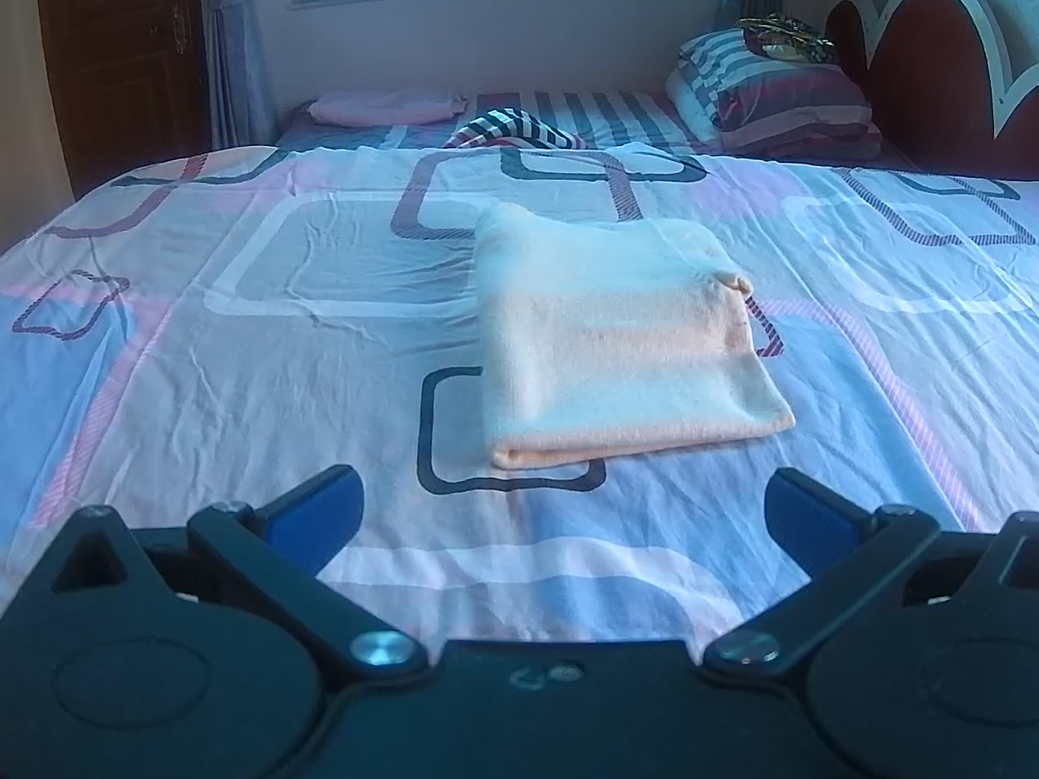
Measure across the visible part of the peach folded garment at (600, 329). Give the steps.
Actual size ≈ 18.0 cm
Endpoints: (480, 338), (749, 318)
Apparent size = sqrt((749 - 480)^2 + (338 - 318)^2) = 270 px
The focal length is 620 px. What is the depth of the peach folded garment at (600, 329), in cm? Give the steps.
Depth = focal length * actual size / apparent size = 620 * 18.0 / 270 = 41.3 cm
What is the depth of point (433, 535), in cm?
29.1
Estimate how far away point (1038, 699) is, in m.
0.042
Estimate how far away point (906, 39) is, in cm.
154.0
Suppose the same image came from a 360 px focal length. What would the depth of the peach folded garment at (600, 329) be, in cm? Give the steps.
Depth = focal length * actual size / apparent size = 360 * 18.0 / 270 = 24.0 cm
